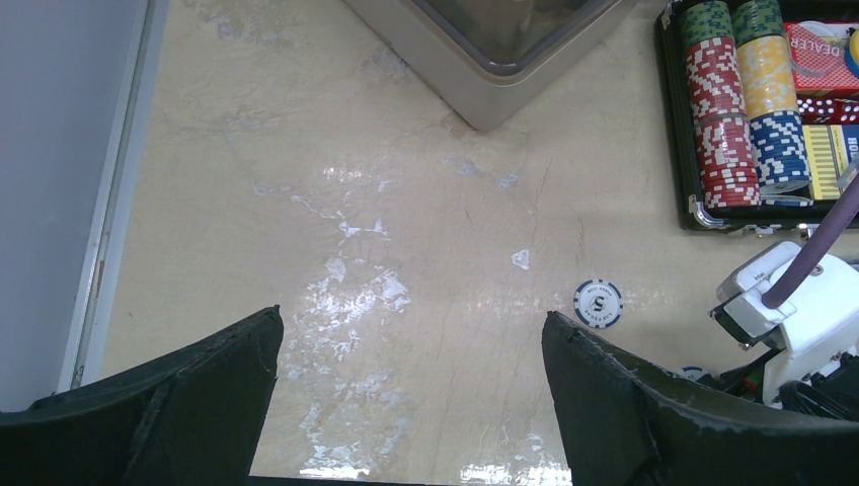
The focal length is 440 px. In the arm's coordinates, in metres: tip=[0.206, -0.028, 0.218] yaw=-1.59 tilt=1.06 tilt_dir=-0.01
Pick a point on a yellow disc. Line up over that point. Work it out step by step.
Yellow disc: pixel (765, 53)
Going straight down, the gripper lands at: (427, 332)
Error right in the image ≈ 0.277 m
Error up in the image ≈ 0.223 m
Image right, in the arm's axes = (cos(yaw), sin(yaw)) = (cos(-1.59), sin(-1.59)) = (-0.019, -1.000)
Image up, in the arm's axes = (-sin(yaw), cos(yaw)) = (1.000, -0.019)
Move = error right * image right + error up * image up = 0.277 * (-0.019, -1.000) + 0.223 * (1.000, -0.019) = (0.218, -0.281) m
Target = tip + move = (0.206, -0.028) + (0.218, -0.281) = (0.424, -0.309) m
Length of the move = sqrt(0.218^2 + (-0.281)^2) = 0.356 m
Lined up before the move (within 0.02 m)? 0.356 >= 0.02, so no
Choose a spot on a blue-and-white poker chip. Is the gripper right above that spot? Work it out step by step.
Blue-and-white poker chip: pixel (598, 301)
Going straight down, the gripper lands at: (427, 332)
Error right in the image ≈ 0.140 m
Error up in the image ≈ 0.025 m
Image right, in the arm's axes = (cos(yaw), sin(yaw)) = (cos(-1.59), sin(-1.59)) = (-0.019, -1.000)
Image up, in the arm's axes = (-sin(yaw), cos(yaw)) = (1.000, -0.019)
Move = error right * image right + error up * image up = 0.140 * (-0.019, -1.000) + 0.025 * (1.000, -0.019) = (0.022, -0.140) m
Target = tip + move = (0.206, -0.028) + (0.022, -0.140) = (0.228, -0.168) m
Length of the move = sqrt(0.022^2 + (-0.140)^2) = 0.142 m
Lined up (within 0.02 m)? 0.142 >= 0.02, so no
